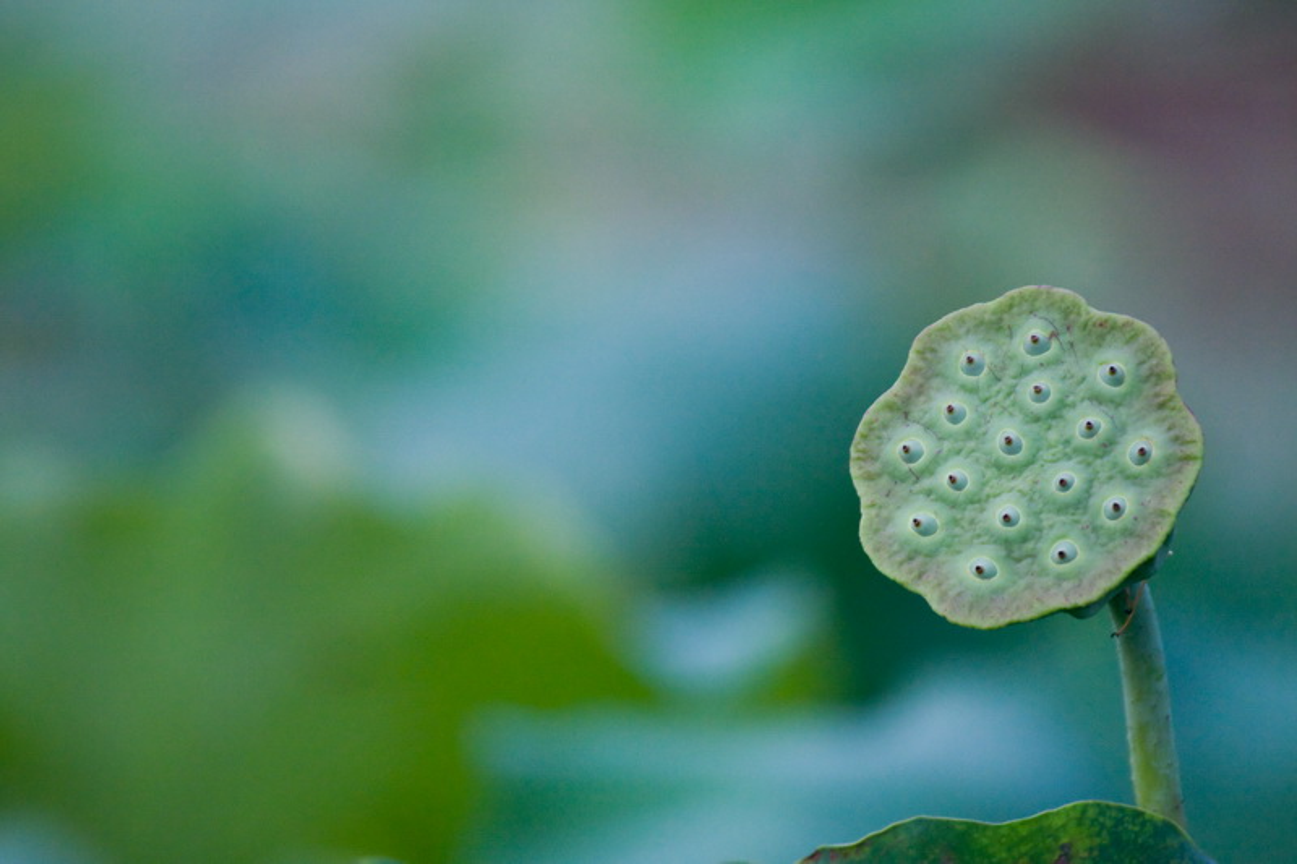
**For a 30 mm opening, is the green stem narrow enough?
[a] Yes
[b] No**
a

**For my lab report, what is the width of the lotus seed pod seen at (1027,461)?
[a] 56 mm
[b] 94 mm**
b

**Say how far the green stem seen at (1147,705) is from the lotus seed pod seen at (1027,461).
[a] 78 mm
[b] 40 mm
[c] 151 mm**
a

